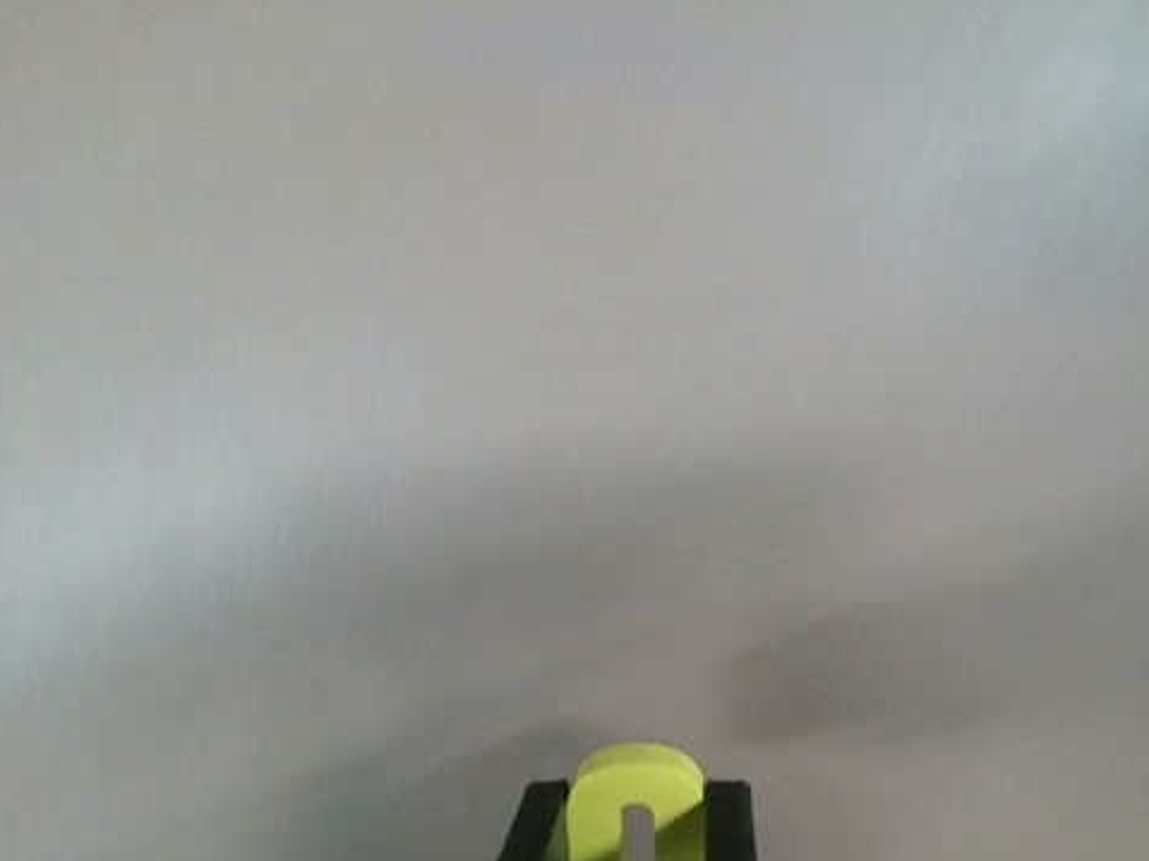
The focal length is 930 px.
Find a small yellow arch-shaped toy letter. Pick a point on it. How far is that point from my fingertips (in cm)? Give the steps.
Where the fingertips would meet: pixel (637, 828), depth ≈ 16.4 cm
Small yellow arch-shaped toy letter: pixel (653, 775), depth ≈ 14.3 cm
Forward = object depth − fingertip depth = 14.3 − 16.4 = -2.1 cm
Right of the fingertips ≈ 0.4 cm
Down from the fingertips ≈ -1.6 cm
Distance = √(forward² + right² + down²) = √((-2.1)² + 0.4² + (-1.6)²) = 2.7 cm
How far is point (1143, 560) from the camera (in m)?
0.200
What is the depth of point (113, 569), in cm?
21.8
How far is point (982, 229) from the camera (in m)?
0.192
